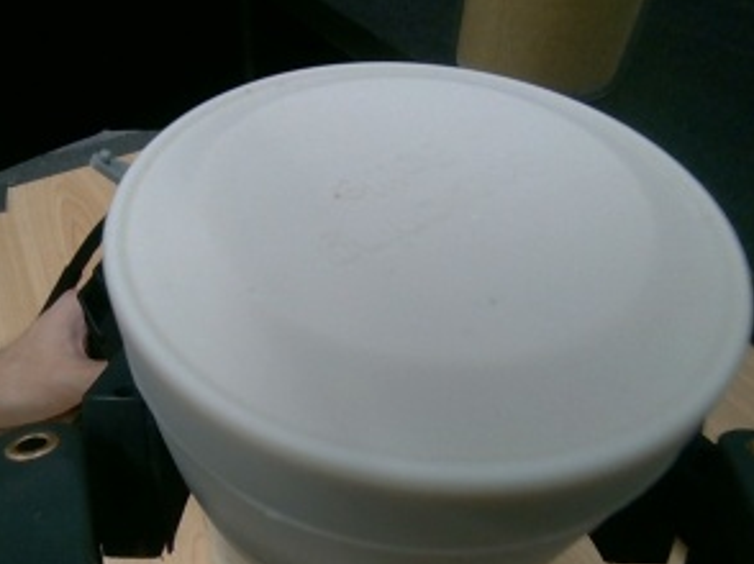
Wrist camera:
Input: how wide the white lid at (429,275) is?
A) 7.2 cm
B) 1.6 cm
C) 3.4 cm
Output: A
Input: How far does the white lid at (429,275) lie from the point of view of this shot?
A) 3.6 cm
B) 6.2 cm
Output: B
